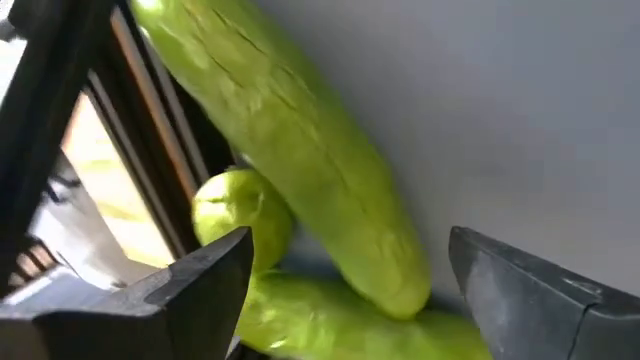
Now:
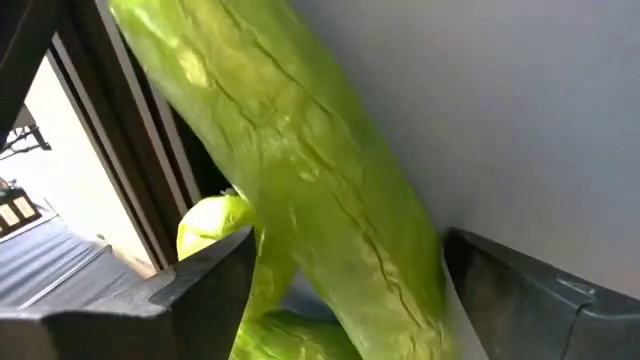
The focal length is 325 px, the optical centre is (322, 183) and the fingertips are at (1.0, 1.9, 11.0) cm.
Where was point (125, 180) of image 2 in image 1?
[142, 171]
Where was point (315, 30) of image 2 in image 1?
[276, 21]
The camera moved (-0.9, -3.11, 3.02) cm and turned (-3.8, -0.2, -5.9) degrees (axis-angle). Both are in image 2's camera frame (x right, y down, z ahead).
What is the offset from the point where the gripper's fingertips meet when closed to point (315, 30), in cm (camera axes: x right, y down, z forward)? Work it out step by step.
In image 1: (276, 21)
Lens distortion: small
Corrected for the turn = (276, 21) rotated by (3.8, 0.2, 5.9) degrees = (294, -11)
Disparity in y = -11 - 30 = -41 px
Pixels from centre = -11 - 183 = -194 px
Depth = (focal length * move down - pixels from centre * move ahead) / disparity = (325 * (-3.11) - (-194) * 3.02) / (-41) = (-1010.75 - (-585.88)) / (-41) = -424.87 / (-41) = 10.4 cm
Right of the camera = (x - centre x) * depth / focal length = (315 - 322) * 10.4 / 325 = -0.2 cm
Down from the camera = (y - centre y) * depth / focal length = (30 - 183) * 10.4 / 325 = -4.9 cm
Offset = (right, down, depth) - fingertips = (-0.2, -4.9, 10.4) - (1.0, 1.9, 11.0) = (-1.2, -6.8, -0.6) cm
Between the fingers? no
